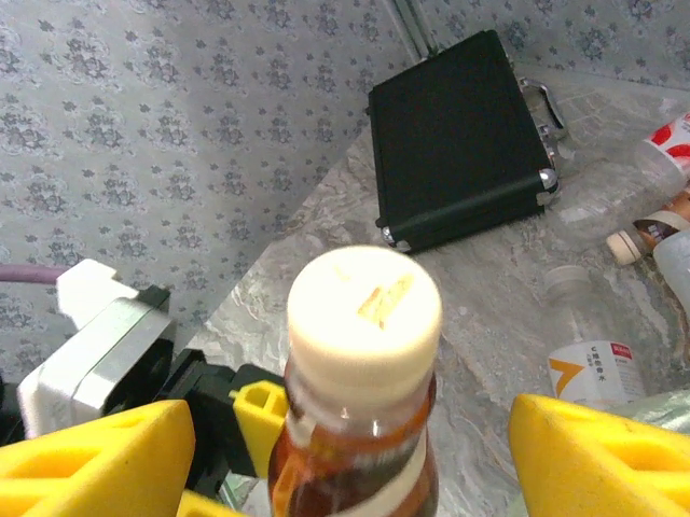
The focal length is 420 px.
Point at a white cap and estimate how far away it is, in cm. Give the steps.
Pixel: (364, 311)
Endpoints: (288, 326), (440, 326)
Size in the image = 440 - 288 = 152 px
Physical size: about 3.0 cm
Distance = focal length * physical size / size in the image = 420 * 3.0 / 152 = 8.3 cm
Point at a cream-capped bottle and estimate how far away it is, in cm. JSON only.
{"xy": [353, 457], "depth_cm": 9.6}
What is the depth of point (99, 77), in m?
0.523
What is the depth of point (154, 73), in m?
0.556
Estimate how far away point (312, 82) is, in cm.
69.1
